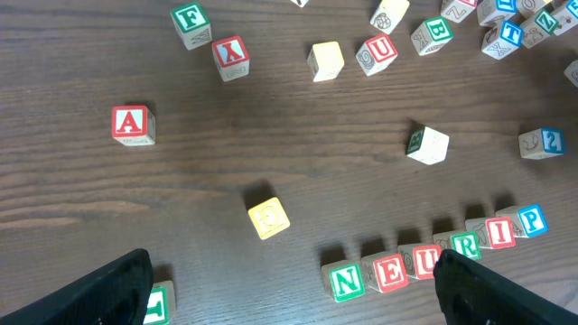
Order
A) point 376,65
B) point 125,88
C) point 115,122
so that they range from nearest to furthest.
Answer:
point 115,122
point 125,88
point 376,65

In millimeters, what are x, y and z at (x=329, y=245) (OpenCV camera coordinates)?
(40, 86, 306)

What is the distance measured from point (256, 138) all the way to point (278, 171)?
4.2cm

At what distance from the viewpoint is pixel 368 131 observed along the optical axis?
1.114 feet

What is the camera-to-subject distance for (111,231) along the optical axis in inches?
10.79

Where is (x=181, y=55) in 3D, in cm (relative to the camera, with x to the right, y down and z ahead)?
(-12.1, -11.8, 32.0)

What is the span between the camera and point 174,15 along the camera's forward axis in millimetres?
297

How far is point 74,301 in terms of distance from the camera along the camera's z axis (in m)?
0.065

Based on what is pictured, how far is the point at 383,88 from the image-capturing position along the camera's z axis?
0.354m

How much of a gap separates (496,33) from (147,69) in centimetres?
42.3

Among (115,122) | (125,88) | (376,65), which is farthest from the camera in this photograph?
(376,65)

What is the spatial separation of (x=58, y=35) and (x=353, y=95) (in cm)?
32.4

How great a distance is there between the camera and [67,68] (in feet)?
0.976

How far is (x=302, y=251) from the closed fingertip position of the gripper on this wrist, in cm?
21.3

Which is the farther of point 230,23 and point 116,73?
point 230,23

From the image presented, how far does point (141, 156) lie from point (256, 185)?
0.390ft

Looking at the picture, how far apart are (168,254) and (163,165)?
3.40 inches

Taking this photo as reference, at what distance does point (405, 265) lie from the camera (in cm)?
30.4

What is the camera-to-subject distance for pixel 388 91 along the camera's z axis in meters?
0.355

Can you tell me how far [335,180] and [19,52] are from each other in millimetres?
348

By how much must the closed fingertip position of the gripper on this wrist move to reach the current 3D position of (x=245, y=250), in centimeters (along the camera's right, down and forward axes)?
(-4.5, 5.3, 19.6)

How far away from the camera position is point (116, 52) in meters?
0.309

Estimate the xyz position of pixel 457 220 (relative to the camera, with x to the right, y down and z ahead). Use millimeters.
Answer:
(191, 67, 335)

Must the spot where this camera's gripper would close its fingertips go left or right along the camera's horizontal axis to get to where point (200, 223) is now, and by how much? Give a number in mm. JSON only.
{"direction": "left", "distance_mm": 88}

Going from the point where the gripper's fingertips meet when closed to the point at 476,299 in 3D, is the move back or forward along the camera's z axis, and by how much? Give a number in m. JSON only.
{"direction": "back", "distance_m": 0.024}

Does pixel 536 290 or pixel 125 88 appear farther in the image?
pixel 536 290

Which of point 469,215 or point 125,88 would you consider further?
point 469,215
